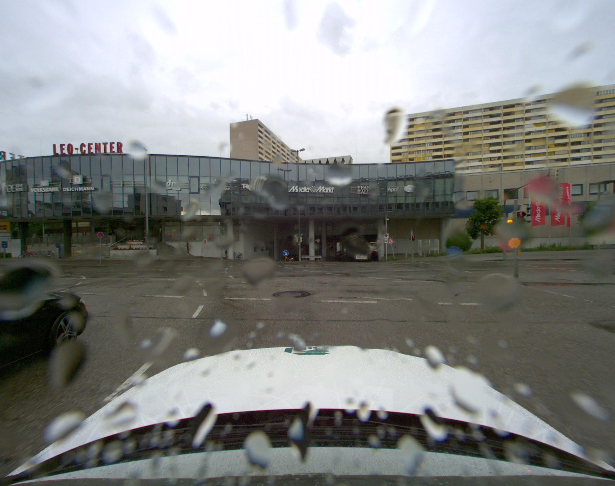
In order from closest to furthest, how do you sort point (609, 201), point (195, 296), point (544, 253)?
1. point (195, 296)
2. point (544, 253)
3. point (609, 201)

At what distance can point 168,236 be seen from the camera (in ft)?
118

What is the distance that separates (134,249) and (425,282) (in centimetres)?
3193

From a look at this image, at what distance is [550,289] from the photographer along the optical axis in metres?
8.63

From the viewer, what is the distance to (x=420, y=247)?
39.7 metres

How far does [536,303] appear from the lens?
21.6 feet

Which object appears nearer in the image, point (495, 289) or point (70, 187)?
point (495, 289)

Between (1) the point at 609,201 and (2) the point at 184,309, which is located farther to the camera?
(1) the point at 609,201

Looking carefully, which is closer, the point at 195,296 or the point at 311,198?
the point at 195,296

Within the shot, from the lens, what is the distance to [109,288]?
1052cm

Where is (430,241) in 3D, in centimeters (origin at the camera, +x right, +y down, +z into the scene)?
(1723, -22, 3827)

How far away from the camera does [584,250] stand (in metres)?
27.3

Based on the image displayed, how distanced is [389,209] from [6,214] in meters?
46.5

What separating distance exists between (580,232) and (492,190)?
11.9m

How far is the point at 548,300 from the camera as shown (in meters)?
7.03

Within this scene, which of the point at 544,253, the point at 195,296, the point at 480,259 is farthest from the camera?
the point at 544,253

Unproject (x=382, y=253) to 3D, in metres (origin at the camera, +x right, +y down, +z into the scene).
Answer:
(10.79, 1.45, 39.34)

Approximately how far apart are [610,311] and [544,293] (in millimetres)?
2230

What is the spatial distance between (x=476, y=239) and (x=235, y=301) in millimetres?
42799

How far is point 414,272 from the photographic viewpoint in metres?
13.6

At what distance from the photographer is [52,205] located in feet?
134

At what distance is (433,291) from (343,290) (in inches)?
109

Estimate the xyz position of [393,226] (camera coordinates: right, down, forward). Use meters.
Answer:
(13.74, -2.67, 43.88)
